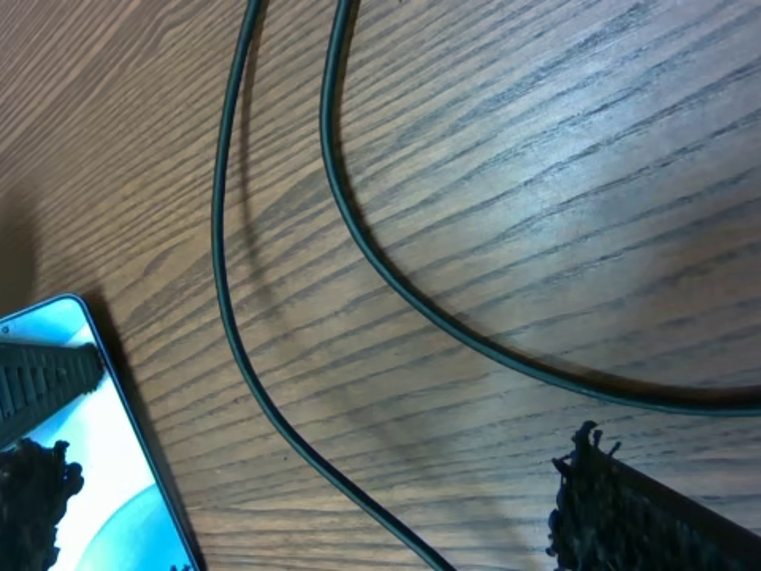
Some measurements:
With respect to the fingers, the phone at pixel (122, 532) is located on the left.
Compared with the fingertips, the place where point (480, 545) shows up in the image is lower.
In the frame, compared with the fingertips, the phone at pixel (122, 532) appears lower.
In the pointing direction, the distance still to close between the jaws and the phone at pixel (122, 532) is 11 centimeters.
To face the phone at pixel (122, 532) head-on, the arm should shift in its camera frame down.
